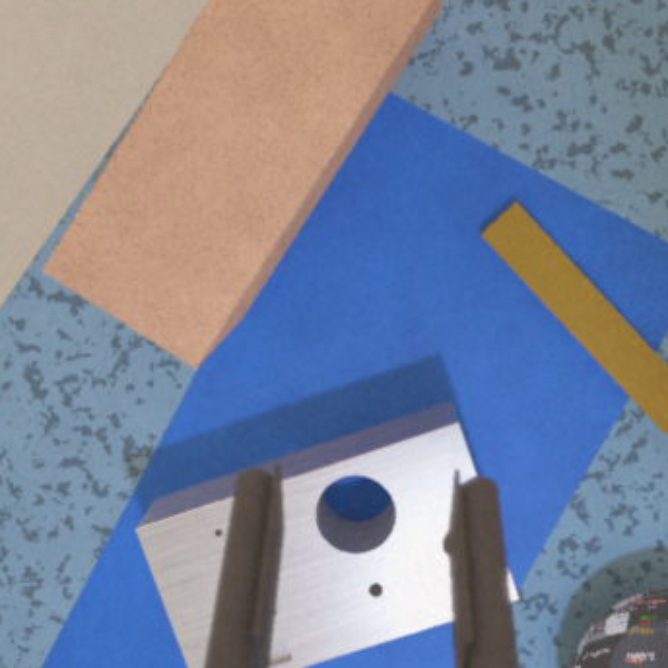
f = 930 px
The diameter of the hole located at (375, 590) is 0.4 inches.
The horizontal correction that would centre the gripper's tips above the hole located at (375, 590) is 8.2 inches.
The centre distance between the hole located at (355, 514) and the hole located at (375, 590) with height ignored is 1.9 inches.
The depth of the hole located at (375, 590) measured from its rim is 0.7 inches.
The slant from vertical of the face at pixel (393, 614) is 90 degrees.
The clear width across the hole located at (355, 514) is 1.9 inches.
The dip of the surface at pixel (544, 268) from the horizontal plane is 0 degrees.
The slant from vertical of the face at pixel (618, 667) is 86 degrees.
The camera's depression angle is 80 degrees.
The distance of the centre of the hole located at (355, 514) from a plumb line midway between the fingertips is 6.4 inches.
